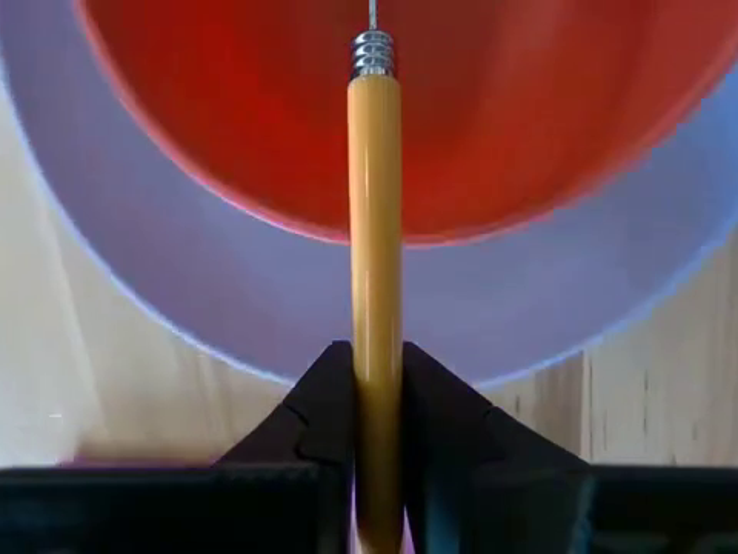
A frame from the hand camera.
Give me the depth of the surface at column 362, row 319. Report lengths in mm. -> Depth: 84mm.
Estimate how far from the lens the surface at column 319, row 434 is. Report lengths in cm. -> Its depth is about 6.4cm.
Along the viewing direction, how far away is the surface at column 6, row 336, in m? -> The camera is 0.235m from the surface at column 6, row 336.
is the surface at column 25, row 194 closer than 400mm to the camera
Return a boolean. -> true
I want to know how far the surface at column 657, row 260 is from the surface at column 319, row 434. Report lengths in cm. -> 14.4cm or so.
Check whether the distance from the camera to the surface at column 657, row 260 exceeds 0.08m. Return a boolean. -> true
